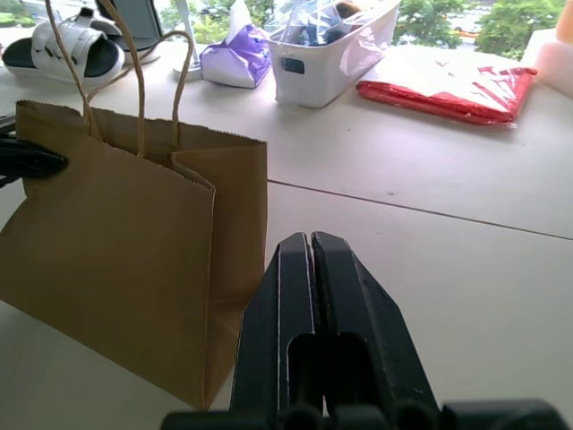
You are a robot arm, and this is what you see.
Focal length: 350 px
Tell me the distance from the viewpoint to the spot at (257, 220).
20.2 cm
what is distance of the spot at (405, 112) to the camera
49.9 cm
Camera distance of the spot at (207, 262)?
18.8 cm
Find the depth of the spot at (386, 201).
36.8 cm
Depth difference? the spot at (373, 202) vs. the spot at (127, 362).
13.3 cm
